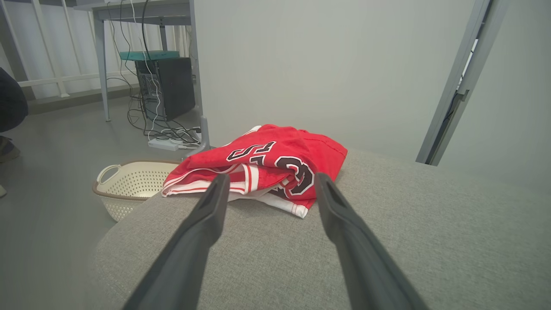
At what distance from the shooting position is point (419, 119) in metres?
0.671

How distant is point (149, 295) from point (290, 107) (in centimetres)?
83.2

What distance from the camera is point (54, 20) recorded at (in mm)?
1410

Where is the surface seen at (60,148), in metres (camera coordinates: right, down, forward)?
(-1.240, -0.009, 1.198)

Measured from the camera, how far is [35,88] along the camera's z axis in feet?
4.940

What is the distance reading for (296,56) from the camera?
76.6cm

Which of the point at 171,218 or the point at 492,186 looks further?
the point at 492,186

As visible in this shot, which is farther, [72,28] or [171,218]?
[72,28]

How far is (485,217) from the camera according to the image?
281 millimetres

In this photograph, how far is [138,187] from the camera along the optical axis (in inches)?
33.36

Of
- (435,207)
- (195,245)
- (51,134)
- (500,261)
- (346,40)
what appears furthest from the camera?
(51,134)

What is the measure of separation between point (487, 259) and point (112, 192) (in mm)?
983

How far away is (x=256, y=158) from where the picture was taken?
0.884 feet

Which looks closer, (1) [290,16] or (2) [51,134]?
(1) [290,16]

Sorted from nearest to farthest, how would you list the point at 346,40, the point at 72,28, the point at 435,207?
the point at 435,207 < the point at 346,40 < the point at 72,28

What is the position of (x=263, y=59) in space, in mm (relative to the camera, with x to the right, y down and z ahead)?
(-40, -348, 825)

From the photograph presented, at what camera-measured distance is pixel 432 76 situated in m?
0.614

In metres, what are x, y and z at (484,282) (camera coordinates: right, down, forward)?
(0.210, 0.132, 0.199)

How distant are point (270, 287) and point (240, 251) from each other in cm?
5.0

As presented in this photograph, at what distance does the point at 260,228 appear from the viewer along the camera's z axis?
26.1cm

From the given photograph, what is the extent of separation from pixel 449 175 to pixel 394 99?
350 millimetres

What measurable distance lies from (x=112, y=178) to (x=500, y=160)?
50.66 inches

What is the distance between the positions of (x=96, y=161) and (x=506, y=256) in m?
1.460
